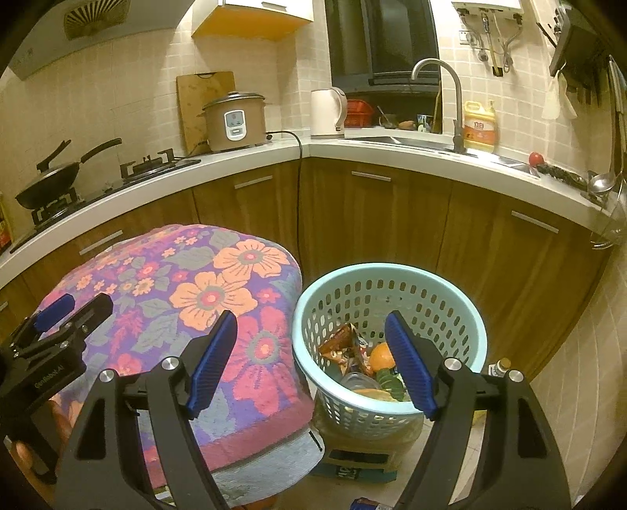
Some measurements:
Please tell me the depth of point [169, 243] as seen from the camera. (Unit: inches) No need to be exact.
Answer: It's about 16 inches away.
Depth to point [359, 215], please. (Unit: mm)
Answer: Roughly 799 millimetres.
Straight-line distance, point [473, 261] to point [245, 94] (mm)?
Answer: Around 987 millimetres.
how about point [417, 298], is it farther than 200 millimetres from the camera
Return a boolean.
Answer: True
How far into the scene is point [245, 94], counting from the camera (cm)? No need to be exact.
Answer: The depth is 78 centimetres.
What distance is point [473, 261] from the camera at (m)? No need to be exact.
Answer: About 0.56 metres from the camera.
